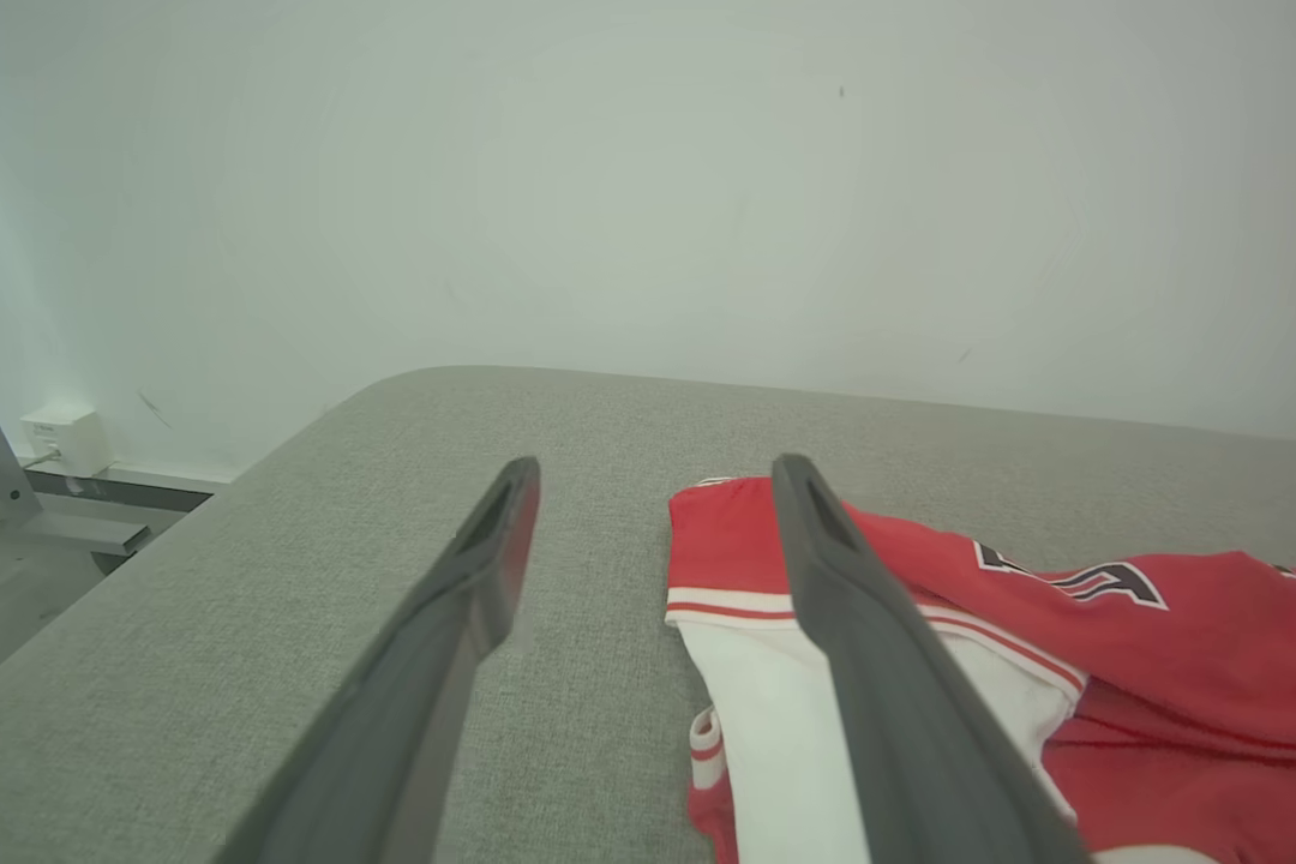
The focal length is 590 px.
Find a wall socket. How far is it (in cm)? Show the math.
Position in the image: (64, 427)
Edge pixels: (55, 406), (81, 476)
Size in pixels = sqrt((81 - 55)^2 + (476 - 406)^2) = 75 px
Actual size ≈ 10.9 cm
Distance from the camera = focal length * actual size / size in pixels = 590 * 10.9 / 75 = 85.7 cm
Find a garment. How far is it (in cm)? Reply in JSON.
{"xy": [1221, 658], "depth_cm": 20.7}
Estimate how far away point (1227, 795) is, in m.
0.183
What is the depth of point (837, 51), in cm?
54.4
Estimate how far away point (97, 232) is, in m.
0.699
